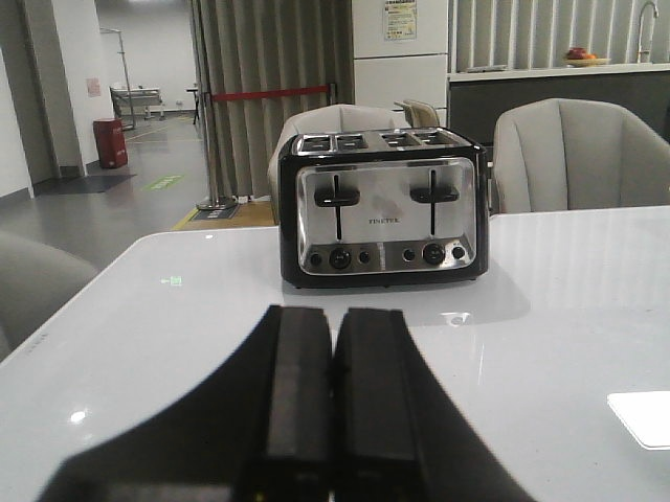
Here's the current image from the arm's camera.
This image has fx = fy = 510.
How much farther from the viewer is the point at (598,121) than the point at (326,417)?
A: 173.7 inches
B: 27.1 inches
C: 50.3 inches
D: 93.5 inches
C: 50.3 inches

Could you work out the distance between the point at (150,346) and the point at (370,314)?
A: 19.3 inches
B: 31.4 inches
A: 19.3 inches

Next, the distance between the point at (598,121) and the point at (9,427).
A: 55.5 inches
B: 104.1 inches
A: 55.5 inches

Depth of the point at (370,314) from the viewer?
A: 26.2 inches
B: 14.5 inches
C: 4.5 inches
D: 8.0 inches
C: 4.5 inches

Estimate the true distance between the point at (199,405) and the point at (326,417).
0.8 inches

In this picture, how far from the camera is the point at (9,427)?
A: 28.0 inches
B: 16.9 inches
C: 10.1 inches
B: 16.9 inches

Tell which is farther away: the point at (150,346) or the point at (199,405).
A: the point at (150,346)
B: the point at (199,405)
A: the point at (150,346)

